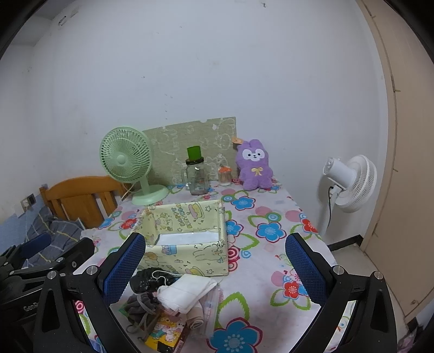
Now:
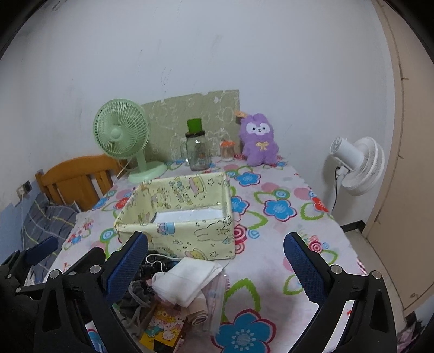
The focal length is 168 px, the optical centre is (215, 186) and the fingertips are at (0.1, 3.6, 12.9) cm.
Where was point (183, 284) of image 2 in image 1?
[183, 295]
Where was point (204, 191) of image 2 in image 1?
[202, 216]
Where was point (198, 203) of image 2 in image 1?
[197, 227]
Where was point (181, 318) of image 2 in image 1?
[181, 323]
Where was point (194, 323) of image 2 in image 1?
[192, 327]
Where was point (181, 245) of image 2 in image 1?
[182, 263]
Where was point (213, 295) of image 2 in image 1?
[209, 305]
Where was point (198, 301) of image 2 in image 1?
[196, 309]
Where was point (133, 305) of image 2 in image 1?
[140, 312]
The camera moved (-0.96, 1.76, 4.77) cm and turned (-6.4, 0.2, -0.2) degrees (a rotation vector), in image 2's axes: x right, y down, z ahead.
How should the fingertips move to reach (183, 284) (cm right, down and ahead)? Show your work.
Same point in image 1: (183, 295)
Lens distortion: too large to triangulate
Estimated depth ≈ 18.7 cm
Right of the camera ≈ -4.1 cm
Down from the camera ≈ 12.8 cm
Offset = (right, down, depth) - fingertips = (-4.1, 12.8, 18.7) - (0.1, 3.6, 12.9) = (-4.2, 9.2, 5.8) cm
Between the fingers? no
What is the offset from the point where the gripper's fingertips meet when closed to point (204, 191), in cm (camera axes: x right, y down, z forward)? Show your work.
Same point in image 1: (202, 216)
Lens distortion: small
Corrected for the turn = (202, 216) rotated by (6.4, -0.2, 0.2) degrees = (202, 197)
Parallax in y = 197 - 191 = 6 px, too small to triangulate
Estimated depth ≈ 36.7 cm
Right of the camera = (x - centre x) · depth / focal length = (204 - 215) · 36.7 / 168 = -2.4 cm
Down from the camera = (y - centre y) · depth / focal length = (191 - 186) · 36.7 / 168 = 1.1 cm
Offset = (right, down, depth) - fingertips = (-2.4, 1.1, 36.7) - (0.1, 3.6, 12.9) = (-2.5, -2.5, 23.8) cm
Between the fingers? no
